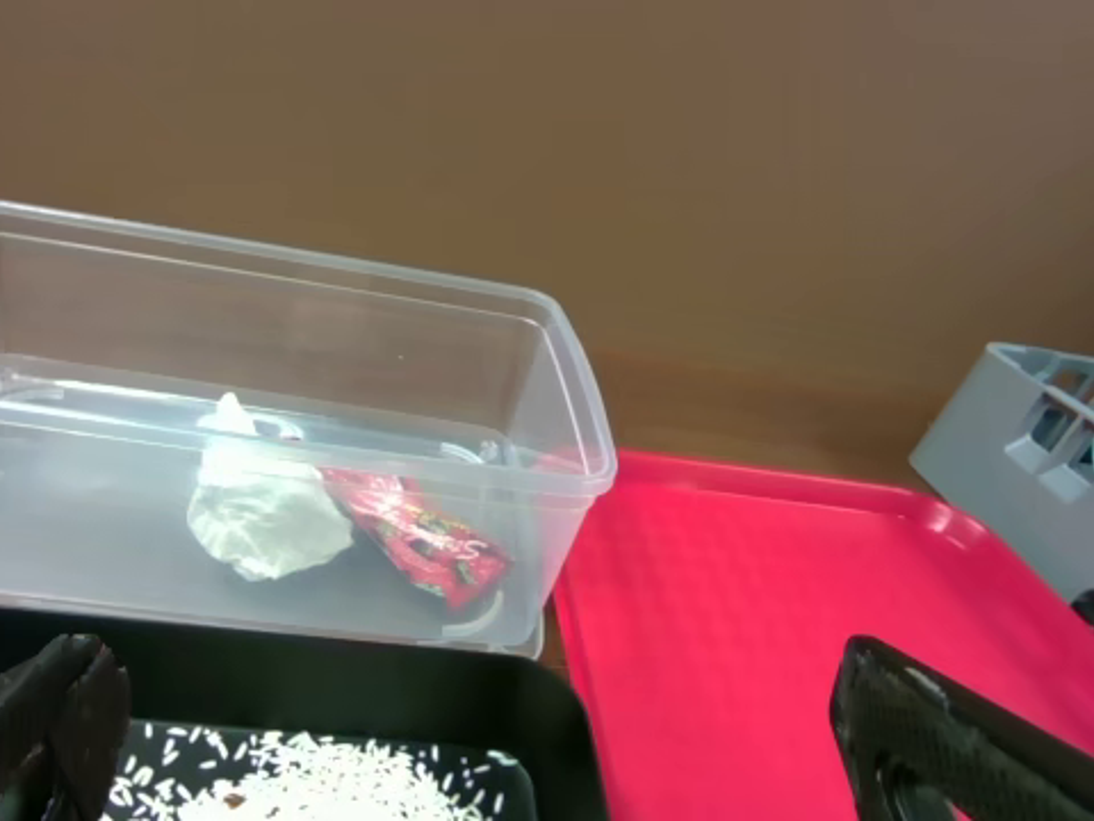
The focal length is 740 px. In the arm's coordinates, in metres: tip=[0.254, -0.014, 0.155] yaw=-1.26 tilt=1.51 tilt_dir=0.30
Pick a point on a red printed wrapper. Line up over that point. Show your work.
Red printed wrapper: at (445, 557)
Where the gripper would land: below the image
Offset right in the image ≈ 0.008 m
Offset up in the image ≈ 0.150 m
Image right, in the arm's axes = (cos(yaw), sin(yaw)) = (cos(-1.26), sin(-1.26)) = (0.306, -0.952)
Image up, in the arm's axes = (-sin(yaw), cos(yaw)) = (0.952, 0.306)
Move = offset right × image right + offset up × image up = 0.008 × (0.306, -0.952) + 0.150 × (0.952, 0.306) = (0.145, 0.038) m
Target = tip + move = (0.254, -0.014) + (0.145, 0.038) = (0.399, 0.024) m
Length of the move = √(0.145² + 0.038²) = 0.150 m
Lined up already (within 0.02 m)? 0.150 ≥ 0.02, so no
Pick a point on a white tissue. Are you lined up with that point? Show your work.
White tissue: at (267, 523)
Where the gripper would land: below the image
Offset right in the image ≈ -0.057 m
Offset up in the image ≈ 0.145 m
Image right, in the arm's axes = (cos(yaw), sin(yaw)) = (cos(-1.26), sin(-1.26)) = (0.306, -0.952)
Image up, in the arm's axes = (-sin(yaw), cos(yaw)) = (0.952, 0.306)
Move = offset right × image right + offset up × image up = -0.057 × (0.306, -0.952) + 0.145 × (0.952, 0.306) = (0.121, 0.099) m
Target = tip + move = (0.254, -0.014) + (0.121, 0.099) = (0.375, 0.085) m
Length of the move = √(0.121² + 0.099²) = 0.156 m
Lined up (within 0.02 m)? 0.156 ≥ 0.02, so no
